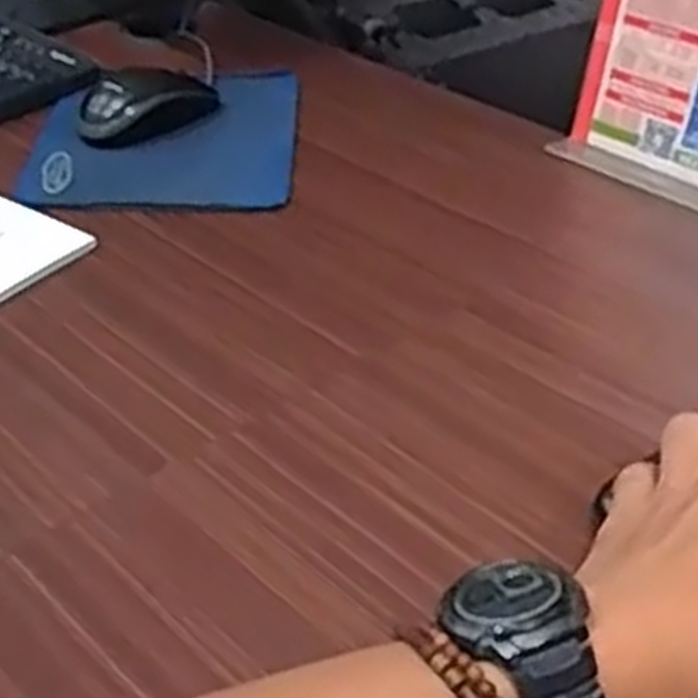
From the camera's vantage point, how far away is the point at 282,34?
3.044 ft

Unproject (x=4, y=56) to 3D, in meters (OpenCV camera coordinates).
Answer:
(-0.268, -0.226, 0.882)

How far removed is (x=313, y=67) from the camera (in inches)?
35.32

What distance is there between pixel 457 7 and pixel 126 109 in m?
0.269

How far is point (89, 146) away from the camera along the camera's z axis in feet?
2.599

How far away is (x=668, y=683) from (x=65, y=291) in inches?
16.65

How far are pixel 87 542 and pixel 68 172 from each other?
34.5 cm

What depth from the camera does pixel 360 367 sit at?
580 millimetres

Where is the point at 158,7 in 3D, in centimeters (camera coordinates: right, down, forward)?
(-16.4, -29.1, 99.0)

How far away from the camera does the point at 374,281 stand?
0.733 meters

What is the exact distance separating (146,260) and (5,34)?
0.339 meters

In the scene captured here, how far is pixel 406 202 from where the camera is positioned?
29.07 inches

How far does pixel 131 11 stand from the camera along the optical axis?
3.262 feet

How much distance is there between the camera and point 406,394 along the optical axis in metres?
0.578

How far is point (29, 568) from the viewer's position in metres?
0.497

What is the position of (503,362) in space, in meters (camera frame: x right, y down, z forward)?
(0.077, 0.008, 0.605)
